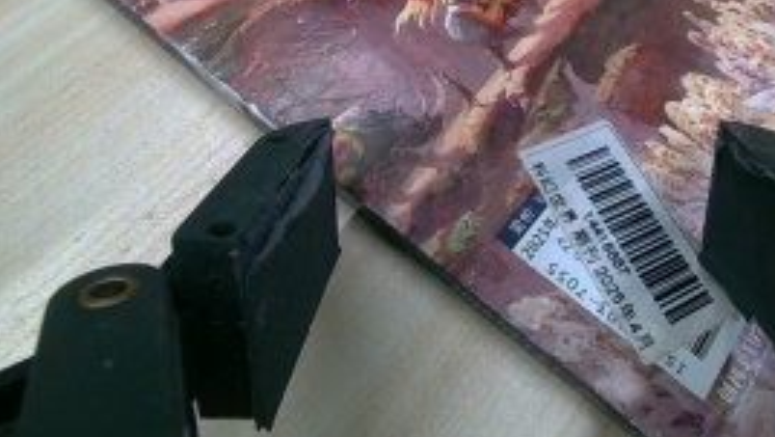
Along its longest axis, how long is the barcode sticker at (631, 244)? Give it in centimeters. Leave out the unit.
Answer:
4.2
How far does the camera sit from the barcode sticker at (631, 244)? Give it in centimeters. Leave out the unit.
Answer:
11.3
